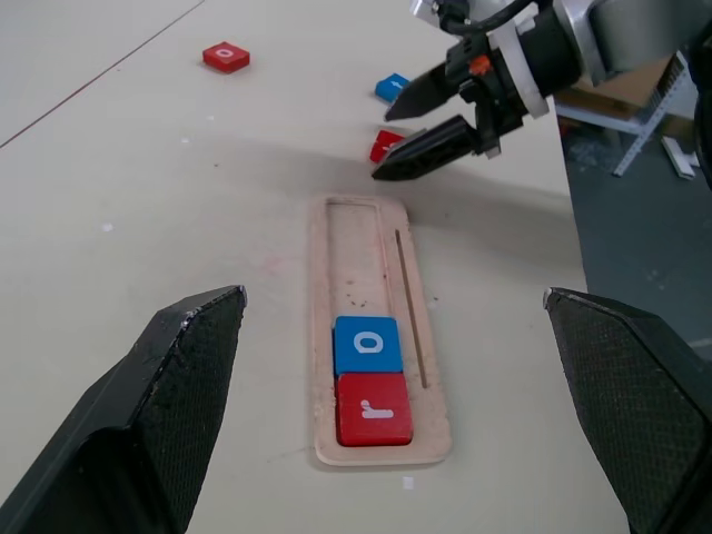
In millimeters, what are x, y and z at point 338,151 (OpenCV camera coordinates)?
(-13, -82, 302)

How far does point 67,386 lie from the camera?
17.0 centimetres

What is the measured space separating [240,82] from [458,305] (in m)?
0.246

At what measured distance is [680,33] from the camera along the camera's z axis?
0.705 ft

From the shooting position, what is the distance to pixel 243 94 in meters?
0.331

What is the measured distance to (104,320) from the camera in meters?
0.191

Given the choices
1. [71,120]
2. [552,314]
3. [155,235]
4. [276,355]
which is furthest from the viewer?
[71,120]

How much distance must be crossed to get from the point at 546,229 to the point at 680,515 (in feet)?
0.804

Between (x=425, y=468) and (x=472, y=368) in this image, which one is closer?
(x=425, y=468)

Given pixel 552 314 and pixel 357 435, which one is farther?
pixel 357 435

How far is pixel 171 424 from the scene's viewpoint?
0.066m

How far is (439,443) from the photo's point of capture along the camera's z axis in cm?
18.0

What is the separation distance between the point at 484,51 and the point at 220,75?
208 mm

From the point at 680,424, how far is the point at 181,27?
1.477ft

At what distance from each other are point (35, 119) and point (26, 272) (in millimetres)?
131

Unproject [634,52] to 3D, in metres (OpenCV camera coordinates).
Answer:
(0.143, -0.112, 0.221)

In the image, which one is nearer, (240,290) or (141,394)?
(141,394)

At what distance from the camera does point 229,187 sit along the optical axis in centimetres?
26.0

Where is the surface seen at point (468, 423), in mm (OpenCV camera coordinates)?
(49, 68, 191)

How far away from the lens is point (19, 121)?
268 mm

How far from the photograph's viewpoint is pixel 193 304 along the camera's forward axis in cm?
8.1

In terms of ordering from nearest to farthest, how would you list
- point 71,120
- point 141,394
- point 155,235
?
1. point 141,394
2. point 155,235
3. point 71,120

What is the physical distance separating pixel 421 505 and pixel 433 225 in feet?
0.520
